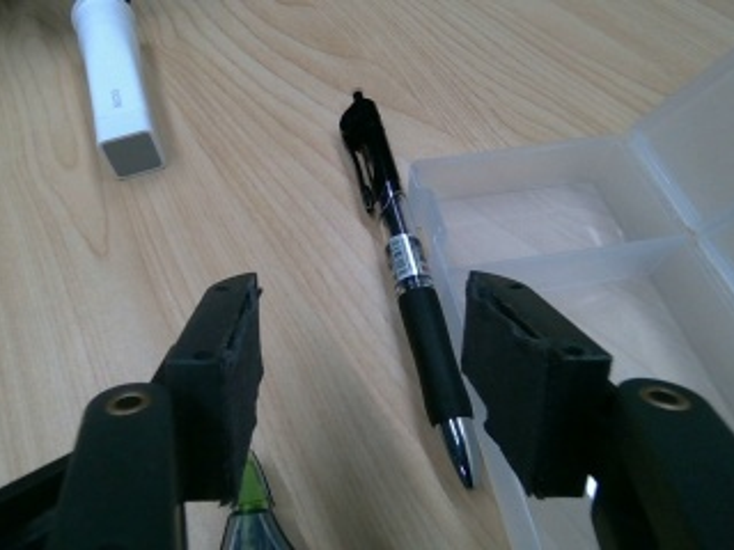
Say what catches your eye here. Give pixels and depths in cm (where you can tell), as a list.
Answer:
- white rectangular stick [113, 88]: 17.5 cm
- clear compartment box [638, 230]
- black pen [409, 285]: 14.7 cm

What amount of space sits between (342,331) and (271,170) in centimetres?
7.1

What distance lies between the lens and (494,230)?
171mm

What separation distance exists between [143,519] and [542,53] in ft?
0.774

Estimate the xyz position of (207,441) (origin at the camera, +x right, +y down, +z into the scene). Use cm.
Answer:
(-2.3, 2.4, 7.0)

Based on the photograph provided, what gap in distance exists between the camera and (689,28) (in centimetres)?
23.6

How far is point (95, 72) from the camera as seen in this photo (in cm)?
18.0

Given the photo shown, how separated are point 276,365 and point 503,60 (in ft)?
0.546

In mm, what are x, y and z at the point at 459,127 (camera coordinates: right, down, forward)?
(35, -58, 198)

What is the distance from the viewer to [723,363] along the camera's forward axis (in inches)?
5.85

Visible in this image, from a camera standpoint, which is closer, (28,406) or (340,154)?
(28,406)

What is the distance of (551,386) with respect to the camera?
7.2cm

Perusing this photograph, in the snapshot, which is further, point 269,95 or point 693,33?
point 693,33

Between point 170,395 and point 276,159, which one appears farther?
point 276,159

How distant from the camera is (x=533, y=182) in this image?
182mm

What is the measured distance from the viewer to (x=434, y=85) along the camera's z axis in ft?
0.694

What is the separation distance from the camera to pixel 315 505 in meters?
0.123
